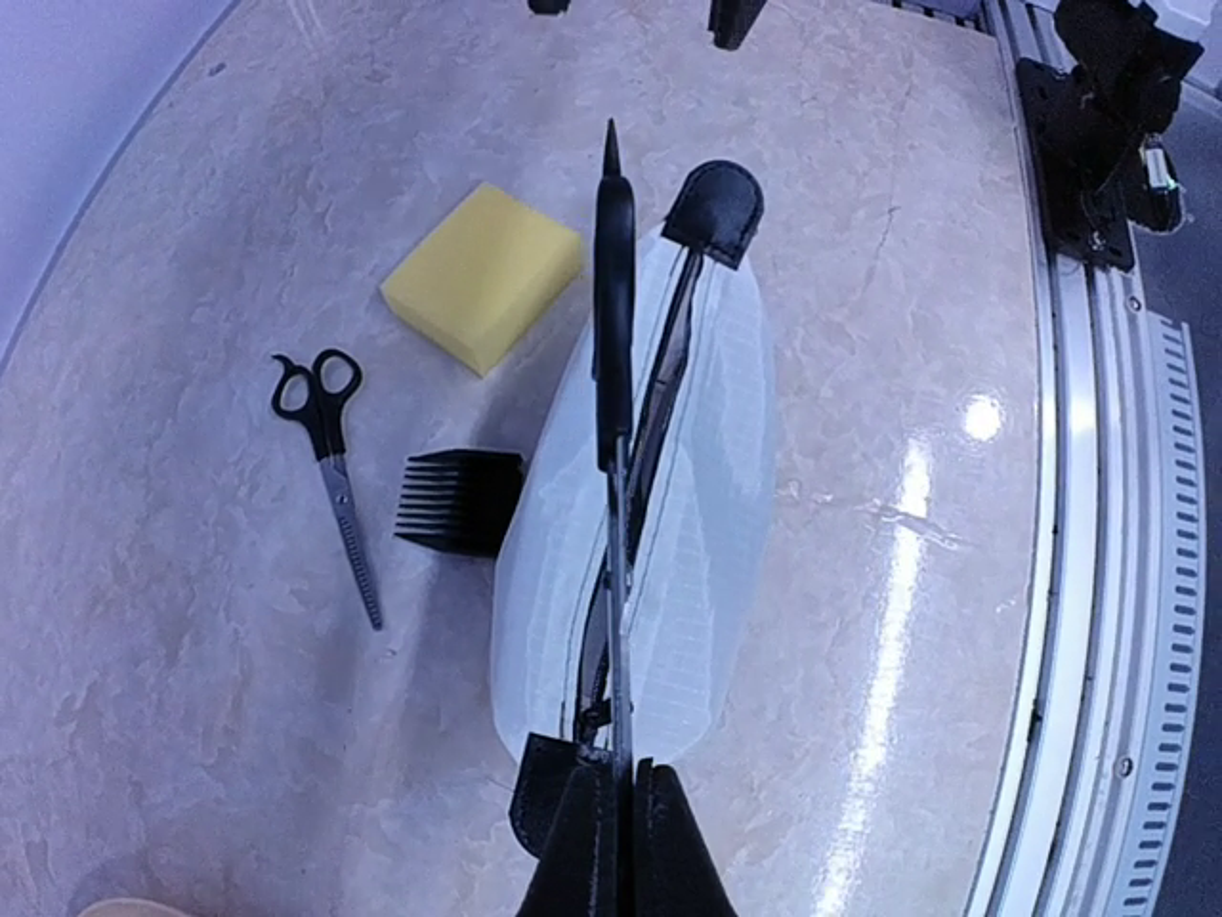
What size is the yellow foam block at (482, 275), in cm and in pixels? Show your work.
Physical size ≈ 8.5 cm
Endpoints: (428, 335), (539, 213)
Size in the image = sqrt((539 - 428)^2 + (335 - 213)^2) = 165 px
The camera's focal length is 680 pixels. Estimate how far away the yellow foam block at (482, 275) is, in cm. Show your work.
Depth = focal length * physical size / size in the image = 680 * 8.5 / 165 = 35.0 cm
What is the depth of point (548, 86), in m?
0.409
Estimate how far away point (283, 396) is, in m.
0.344
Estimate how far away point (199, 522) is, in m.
0.325
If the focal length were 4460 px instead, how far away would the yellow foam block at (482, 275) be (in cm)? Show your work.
Depth = focal length * physical size / size in the image = 4460 * 8.5 / 165 = 229.8 cm
